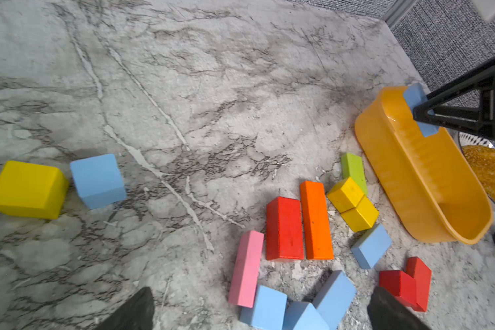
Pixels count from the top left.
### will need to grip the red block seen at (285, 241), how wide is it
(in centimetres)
approximately 3.6 cm

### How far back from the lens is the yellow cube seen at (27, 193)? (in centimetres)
approximately 14.9 cm

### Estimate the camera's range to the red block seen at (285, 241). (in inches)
approximately 8.5 in

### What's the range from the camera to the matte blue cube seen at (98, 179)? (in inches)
approximately 6.6 in

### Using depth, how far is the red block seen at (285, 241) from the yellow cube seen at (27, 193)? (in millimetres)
approximately 199 mm

